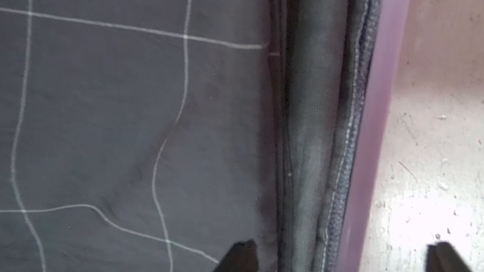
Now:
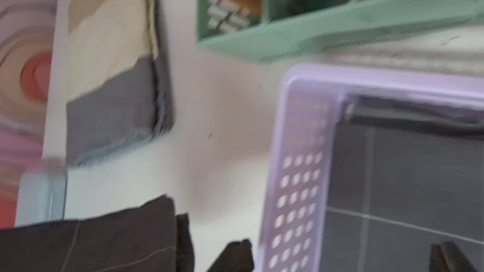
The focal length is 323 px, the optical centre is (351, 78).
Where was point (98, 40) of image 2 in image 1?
out of view
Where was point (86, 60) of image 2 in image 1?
out of view
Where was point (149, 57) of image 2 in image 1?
out of view
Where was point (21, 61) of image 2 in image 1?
out of view
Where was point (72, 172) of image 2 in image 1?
out of view
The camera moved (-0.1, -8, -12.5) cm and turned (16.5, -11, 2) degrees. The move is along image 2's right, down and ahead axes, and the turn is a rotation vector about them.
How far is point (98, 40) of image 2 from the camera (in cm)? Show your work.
In image 1: out of view, so can't triangulate
Estimated depth ≈ 51.6 cm
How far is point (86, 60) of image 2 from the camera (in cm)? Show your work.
In image 1: out of view, so can't triangulate
Estimated depth ≈ 52.4 cm
